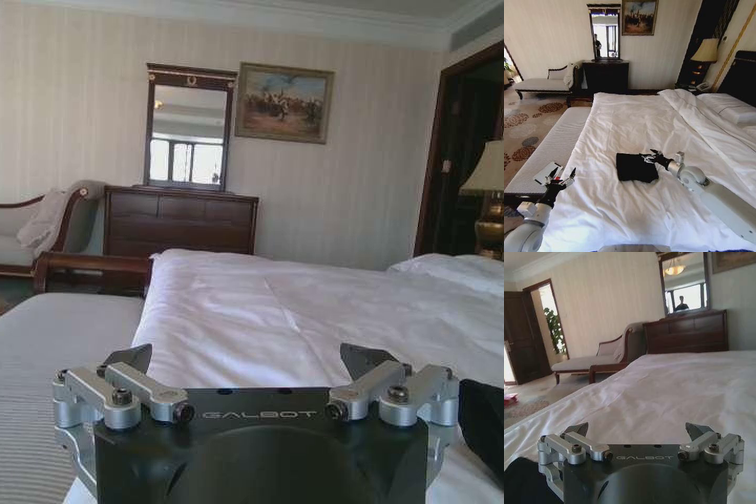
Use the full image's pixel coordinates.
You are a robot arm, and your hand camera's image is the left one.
estimated depth of the surface at [337, 264] ... 3.83 meters
less depth (the surface at [85, 244] vs the surface at [421, 283]) ... The surface at [421, 283]
farther one between the surface at [66, 193] and the surface at [393, 172] ... The surface at [393, 172]
the surface at [358, 22] depth (from camera) ... 3.57 meters
the surface at [465, 189] distance to camera ... 2.60 meters
Euclidean the surface at [465, 189]–the surface at [66, 193] ... 2.56 meters
